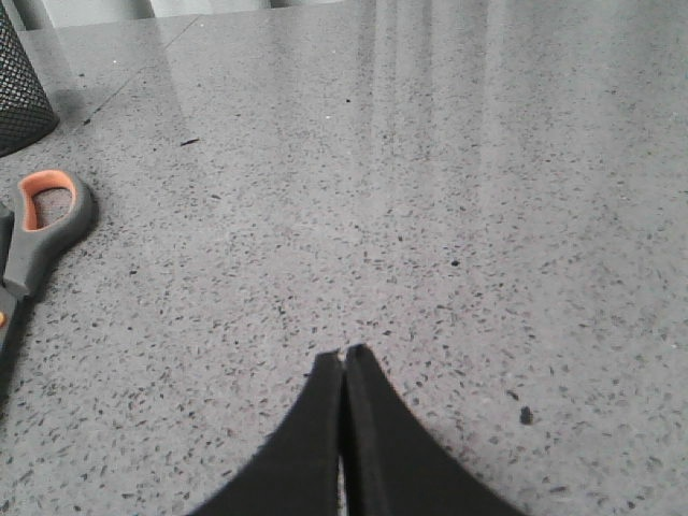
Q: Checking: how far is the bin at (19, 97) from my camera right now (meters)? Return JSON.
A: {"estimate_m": 0.337}
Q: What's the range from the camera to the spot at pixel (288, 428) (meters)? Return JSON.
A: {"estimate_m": 0.082}
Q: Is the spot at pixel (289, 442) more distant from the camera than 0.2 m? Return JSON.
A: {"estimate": false}
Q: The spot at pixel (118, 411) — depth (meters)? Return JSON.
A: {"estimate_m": 0.170}
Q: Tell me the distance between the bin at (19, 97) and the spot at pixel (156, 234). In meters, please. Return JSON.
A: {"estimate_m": 0.174}
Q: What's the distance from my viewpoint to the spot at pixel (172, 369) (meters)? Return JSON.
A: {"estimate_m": 0.181}
